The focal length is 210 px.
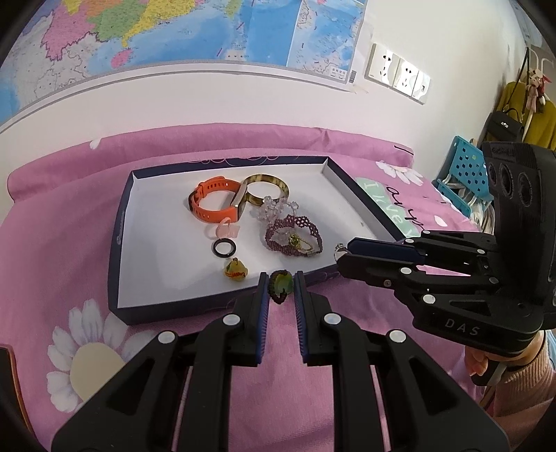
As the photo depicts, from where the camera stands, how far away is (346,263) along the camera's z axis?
0.14 m

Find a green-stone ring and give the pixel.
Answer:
(280, 282)

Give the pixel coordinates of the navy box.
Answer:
[122,243]

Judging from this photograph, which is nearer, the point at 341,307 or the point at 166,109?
the point at 341,307

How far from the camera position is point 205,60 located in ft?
0.79

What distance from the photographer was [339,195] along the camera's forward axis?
30.7cm

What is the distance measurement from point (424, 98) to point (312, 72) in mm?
369

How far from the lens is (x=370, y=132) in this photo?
18.03 inches

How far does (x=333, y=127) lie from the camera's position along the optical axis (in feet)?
1.36

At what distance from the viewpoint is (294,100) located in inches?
13.56

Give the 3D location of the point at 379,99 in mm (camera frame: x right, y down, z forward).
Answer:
(231, -289, 394)

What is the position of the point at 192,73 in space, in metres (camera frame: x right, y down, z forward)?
(-0.134, -0.233, 0.249)

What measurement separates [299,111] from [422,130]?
1.441 feet

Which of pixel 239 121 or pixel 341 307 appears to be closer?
pixel 341 307

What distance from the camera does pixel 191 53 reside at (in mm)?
224

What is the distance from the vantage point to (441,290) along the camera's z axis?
0.09 metres

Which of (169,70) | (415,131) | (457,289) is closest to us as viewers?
(457,289)

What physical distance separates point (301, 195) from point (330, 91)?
24.1 cm

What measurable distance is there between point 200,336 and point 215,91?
0.34 metres
